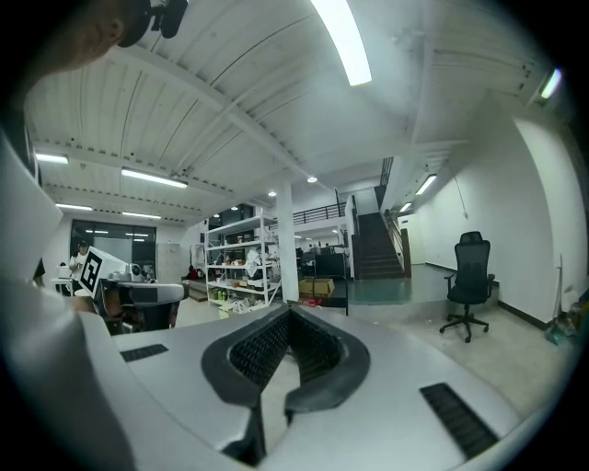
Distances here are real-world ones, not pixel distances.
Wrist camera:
The direct distance between pixel (404, 249) and pixel (319, 281) works out to 2.46 m.
The direct distance between pixel (248, 301) and pixel (343, 305) works out to 1.97 m.
The direct distance between pixel (310, 204) and pixel (243, 197) works out to 6.28 m.
From where the picture was taken, pixel (319, 281) is about 2.74 m away.
Of the two, pixel (310, 204) and pixel (248, 301), the one nearest the camera is pixel (248, 301).
The range from the camera to pixel (182, 306) is 2.83 m.
The distance from the camera to pixel (404, 249) comes out to 2.99 m.
The distance from the camera to pixel (343, 305) comes out to 1.70 m.
